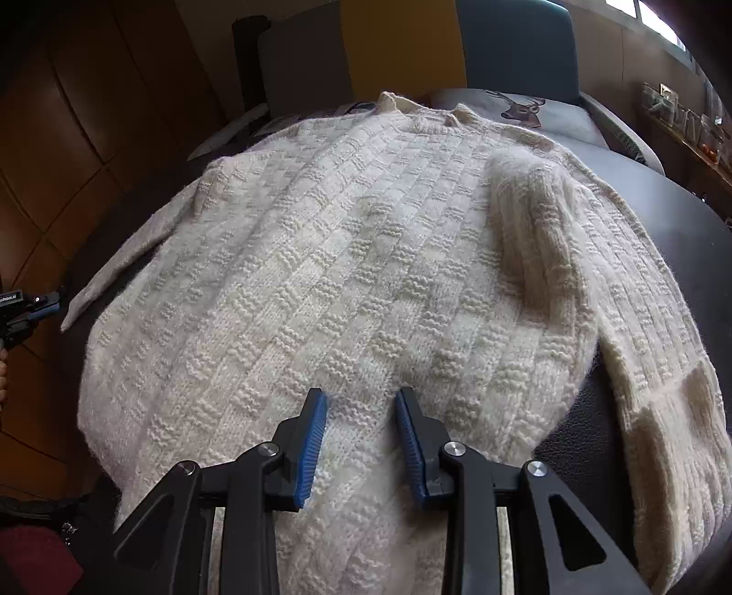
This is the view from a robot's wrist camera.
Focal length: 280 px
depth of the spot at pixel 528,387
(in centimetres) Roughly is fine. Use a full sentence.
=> In this image, the depth of the spot at pixel 528,387 is roughly 10 cm.
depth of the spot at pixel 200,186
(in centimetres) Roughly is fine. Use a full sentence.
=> The camera is separated from the spot at pixel 200,186 by 27 cm.
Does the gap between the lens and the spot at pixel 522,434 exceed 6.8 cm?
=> yes
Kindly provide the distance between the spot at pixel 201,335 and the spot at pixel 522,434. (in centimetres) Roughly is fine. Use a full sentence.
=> A string stretched from the spot at pixel 201,335 to the spot at pixel 522,434 would measure 16 cm.
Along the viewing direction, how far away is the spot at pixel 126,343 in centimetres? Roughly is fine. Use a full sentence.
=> The estimated depth of the spot at pixel 126,343 from the camera is 18 cm.
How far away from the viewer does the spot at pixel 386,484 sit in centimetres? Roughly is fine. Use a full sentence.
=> The depth of the spot at pixel 386,484 is 10 cm.
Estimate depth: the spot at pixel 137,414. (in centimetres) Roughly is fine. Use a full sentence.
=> Seen from the camera, the spot at pixel 137,414 lies at a depth of 14 cm.
